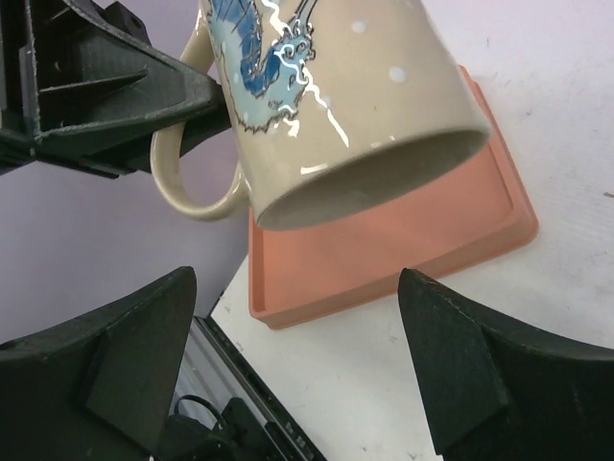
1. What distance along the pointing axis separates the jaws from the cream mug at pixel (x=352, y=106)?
1.4 cm
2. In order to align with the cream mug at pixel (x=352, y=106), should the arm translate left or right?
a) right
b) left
a)
